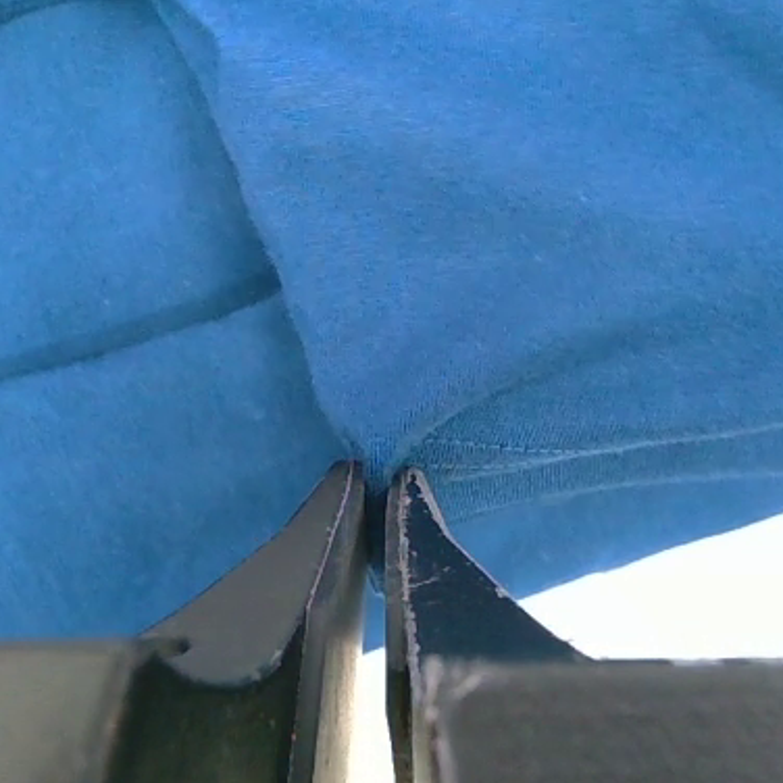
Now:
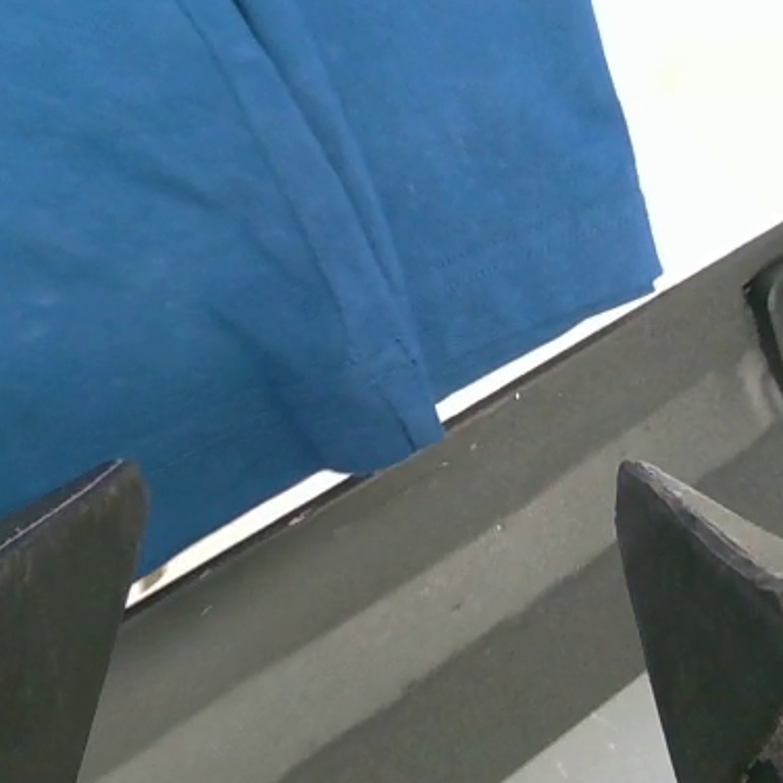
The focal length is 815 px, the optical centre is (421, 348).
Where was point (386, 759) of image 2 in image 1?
out of view
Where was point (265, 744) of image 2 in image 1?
out of view
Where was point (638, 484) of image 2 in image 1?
on the gripper
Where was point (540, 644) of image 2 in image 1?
out of view
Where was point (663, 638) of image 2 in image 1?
on the gripper
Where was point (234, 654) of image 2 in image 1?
out of view
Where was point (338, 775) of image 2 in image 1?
out of view
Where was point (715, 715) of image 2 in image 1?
on the gripper
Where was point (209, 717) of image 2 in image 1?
out of view
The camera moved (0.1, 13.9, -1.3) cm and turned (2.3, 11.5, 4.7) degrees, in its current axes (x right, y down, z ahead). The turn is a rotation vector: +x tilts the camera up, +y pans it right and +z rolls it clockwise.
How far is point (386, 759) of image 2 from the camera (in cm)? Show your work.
Match in image 1: out of view, so can't triangulate
Estimated depth: about 23.2 cm
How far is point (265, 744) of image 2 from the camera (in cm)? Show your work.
Match in image 1: out of view, so can't triangulate
Estimated depth: about 21.6 cm
